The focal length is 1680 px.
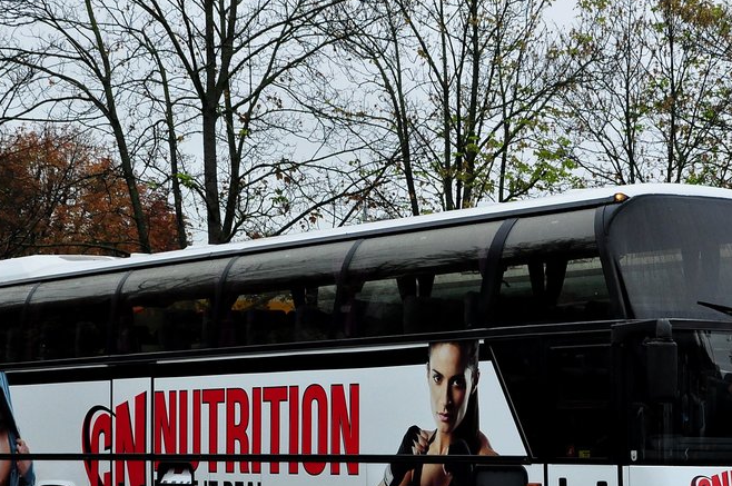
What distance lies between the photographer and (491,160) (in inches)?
1132

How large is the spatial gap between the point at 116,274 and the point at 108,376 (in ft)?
3.57

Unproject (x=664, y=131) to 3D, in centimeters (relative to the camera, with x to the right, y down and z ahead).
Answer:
(566, -211, 3186)

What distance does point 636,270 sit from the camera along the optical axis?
39.5 feet

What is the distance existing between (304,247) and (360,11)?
1120 centimetres

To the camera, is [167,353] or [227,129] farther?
[227,129]

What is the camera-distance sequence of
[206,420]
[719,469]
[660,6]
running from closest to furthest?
1. [719,469]
2. [206,420]
3. [660,6]

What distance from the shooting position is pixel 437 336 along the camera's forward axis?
13.5 metres

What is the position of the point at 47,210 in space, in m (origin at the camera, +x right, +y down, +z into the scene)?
(-5.25, -0.52, 28.09)

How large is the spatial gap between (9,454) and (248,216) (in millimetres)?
8513

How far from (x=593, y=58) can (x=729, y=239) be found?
1850 centimetres

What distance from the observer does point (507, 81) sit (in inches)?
1165

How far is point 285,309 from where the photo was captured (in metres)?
15.1

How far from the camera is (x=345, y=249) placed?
14.7 meters

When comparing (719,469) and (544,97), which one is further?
(544,97)

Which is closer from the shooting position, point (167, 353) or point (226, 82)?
point (167, 353)

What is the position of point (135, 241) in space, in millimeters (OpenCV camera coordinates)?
(-5306, -19, 39095)

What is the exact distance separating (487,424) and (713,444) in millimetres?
1961

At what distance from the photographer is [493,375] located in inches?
507

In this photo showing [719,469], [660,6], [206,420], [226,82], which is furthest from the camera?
[660,6]

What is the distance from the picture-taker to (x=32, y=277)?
18.8 metres

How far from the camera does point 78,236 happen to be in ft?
150

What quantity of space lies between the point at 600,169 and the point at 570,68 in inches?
105
